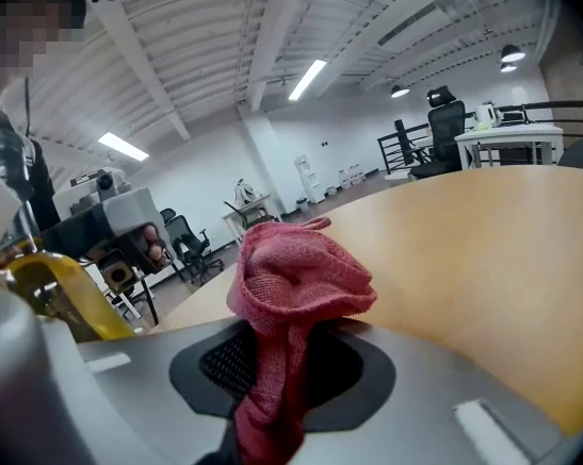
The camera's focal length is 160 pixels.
distance between point [236, 115] and point [199, 279] (metres): 3.69
range to point [236, 115] (metres): 3.21
larger camera distance point [408, 156] or point [199, 279]: point [408, 156]
farther one between point [205, 101] and point [298, 136]: point [298, 136]
